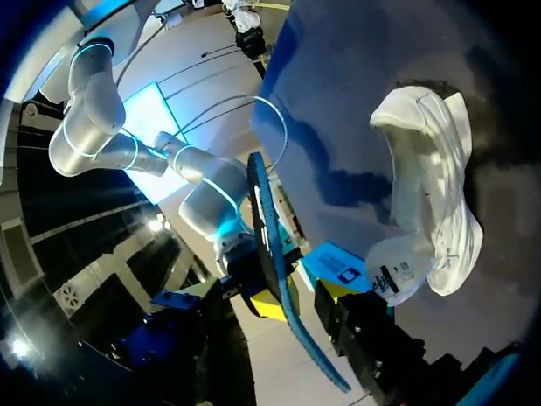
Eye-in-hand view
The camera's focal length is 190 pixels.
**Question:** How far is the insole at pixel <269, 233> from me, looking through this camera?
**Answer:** 11 cm

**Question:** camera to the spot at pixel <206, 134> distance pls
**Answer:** 191 cm

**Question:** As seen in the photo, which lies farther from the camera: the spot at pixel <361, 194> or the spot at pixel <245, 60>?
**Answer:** The spot at pixel <245, 60>

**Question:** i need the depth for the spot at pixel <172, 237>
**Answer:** 574 cm

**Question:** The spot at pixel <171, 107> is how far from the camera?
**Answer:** 174 cm

